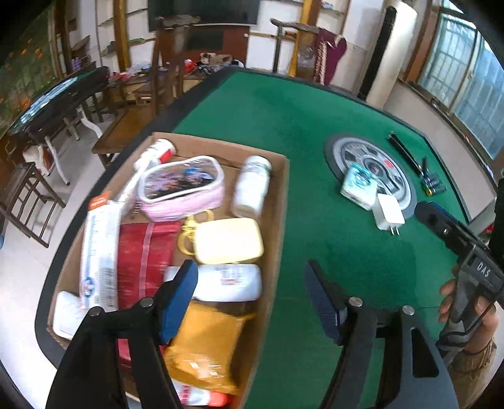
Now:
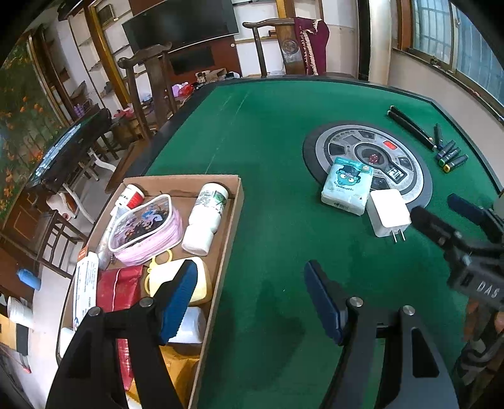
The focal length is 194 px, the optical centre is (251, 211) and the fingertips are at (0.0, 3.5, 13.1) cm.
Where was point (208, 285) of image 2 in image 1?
[262, 245]
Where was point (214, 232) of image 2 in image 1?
[264, 199]
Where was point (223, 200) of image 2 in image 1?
[269, 174]
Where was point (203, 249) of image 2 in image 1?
[254, 212]
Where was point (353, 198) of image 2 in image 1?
[365, 195]
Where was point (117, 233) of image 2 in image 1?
[150, 184]
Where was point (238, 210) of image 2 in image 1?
[286, 184]
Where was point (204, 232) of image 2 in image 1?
[256, 198]
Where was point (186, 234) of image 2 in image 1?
[236, 196]
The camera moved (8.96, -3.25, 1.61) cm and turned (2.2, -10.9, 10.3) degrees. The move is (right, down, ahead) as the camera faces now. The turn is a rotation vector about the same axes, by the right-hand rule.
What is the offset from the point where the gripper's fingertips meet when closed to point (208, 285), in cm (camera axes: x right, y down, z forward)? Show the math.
Same point in image 1: (262, 245)
Lens distortion: small
Corrected for the turn = (262, 245) rotated by (-2.2, 10.9, -10.3) degrees = (307, 248)
Parallax in x = 307 - 208 = 99 px
Pixels from centre = 307 - 251 = 56 px
Depth = (focal length * move right - pixels from centre * move ahead) / parallax = (194 * 8.96 - 56 * 1.61) / 99 = (1738.24 - 90.16) / 99 = 1648.08 / 99 = 16.6 cm
Right of the camera: about -4.0 cm
Down from the camera: about 6.8 cm
Offset = (right, down, depth) - fingertips = (-4.0, 6.8, 16.6) - (0.0, 3.5, 13.1) = (-4.0, 3.3, 3.5) cm
Between the fingers? no
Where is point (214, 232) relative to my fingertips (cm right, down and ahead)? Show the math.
Same point in image 1: (264, 199)
Lens distortion: small
Corrected for the turn = (264, 199) rotated by (-2.2, 10.9, -10.3) degrees = (300, 201)
Parallax in x = 300 - 214 = 86 px
Pixels from centre = 300 - 251 = 49 px
Depth = (focal length * move right - pixels from centre * move ahead) / parallax = (194 * 8.96 - 49 * 1.61) / 86 = (1738.24 - 78.89) / 86 = 1659.35 / 86 = 19.3 cm
Right of the camera = (x - centre x) * depth / focal length = (214 - 251) * 19.3 / 194 = -3.7 cm
Down from the camera = (y - centre y) * depth / focal length = (232 - 211) * 19.3 / 194 = 2.1 cm
Offset = (right, down, depth) - fingertips = (-3.7, 2.1, 19.3) - (0.0, 3.5, 13.1) = (-3.7, -1.4, 6.2) cm
Between the fingers? no
